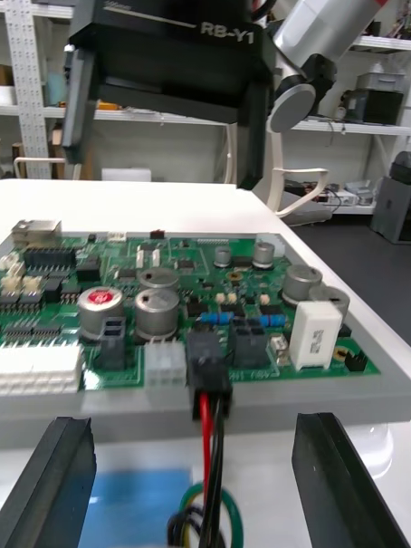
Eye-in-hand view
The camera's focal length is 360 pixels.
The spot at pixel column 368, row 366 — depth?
The camera is 139 millimeters from the spot at pixel column 368, row 366.
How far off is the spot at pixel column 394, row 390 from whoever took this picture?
The spot at pixel column 394, row 390 sits about 128 millimeters away.
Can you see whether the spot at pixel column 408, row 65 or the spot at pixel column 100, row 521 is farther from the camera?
My answer is the spot at pixel column 408, row 65.
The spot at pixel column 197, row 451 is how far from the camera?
About 141 millimeters.
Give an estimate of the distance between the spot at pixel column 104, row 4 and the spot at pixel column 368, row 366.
roughly 211 millimeters
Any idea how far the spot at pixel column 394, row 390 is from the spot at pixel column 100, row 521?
~123 millimeters
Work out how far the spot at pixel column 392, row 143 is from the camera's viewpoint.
The depth is 3162 millimeters.
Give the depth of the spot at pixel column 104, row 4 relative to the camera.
I'd say 175 millimeters.
